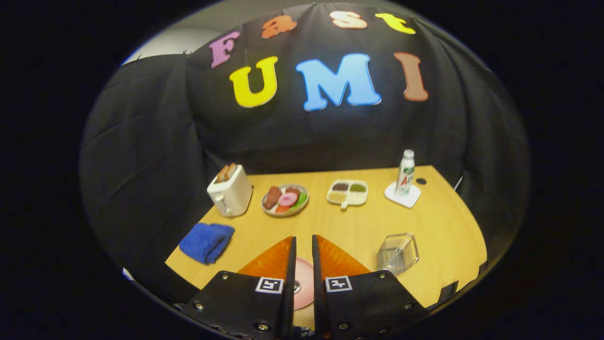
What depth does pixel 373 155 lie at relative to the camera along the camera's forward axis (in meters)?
0.713

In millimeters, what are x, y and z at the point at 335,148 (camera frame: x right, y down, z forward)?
(142, -154, 719)

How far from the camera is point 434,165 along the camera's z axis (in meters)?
0.672

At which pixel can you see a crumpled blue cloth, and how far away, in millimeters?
(206,242), 379 millimeters

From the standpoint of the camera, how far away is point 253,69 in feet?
1.711

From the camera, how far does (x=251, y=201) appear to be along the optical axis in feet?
2.252

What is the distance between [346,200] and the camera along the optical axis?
0.590 m

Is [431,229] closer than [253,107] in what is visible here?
Yes

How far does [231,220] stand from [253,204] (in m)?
0.135

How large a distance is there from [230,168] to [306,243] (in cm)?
47.7

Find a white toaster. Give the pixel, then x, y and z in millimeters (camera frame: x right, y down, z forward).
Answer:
(230,193), at (-287, 75, 538)

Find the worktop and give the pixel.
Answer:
(438, 222)

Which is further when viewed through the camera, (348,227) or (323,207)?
(323,207)

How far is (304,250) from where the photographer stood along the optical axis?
15.96 inches

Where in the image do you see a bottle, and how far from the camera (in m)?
(405, 173), 0.489 m

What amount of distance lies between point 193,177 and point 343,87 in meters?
0.962

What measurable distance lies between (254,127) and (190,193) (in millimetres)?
575

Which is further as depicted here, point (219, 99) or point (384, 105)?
point (219, 99)

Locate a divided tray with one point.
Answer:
[348, 193]

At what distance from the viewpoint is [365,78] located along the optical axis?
0.484 meters

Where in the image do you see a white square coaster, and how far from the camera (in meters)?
[402, 195], 0.531 meters

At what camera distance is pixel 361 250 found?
1.220ft

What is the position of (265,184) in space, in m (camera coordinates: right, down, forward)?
(-0.218, 0.051, 0.823)
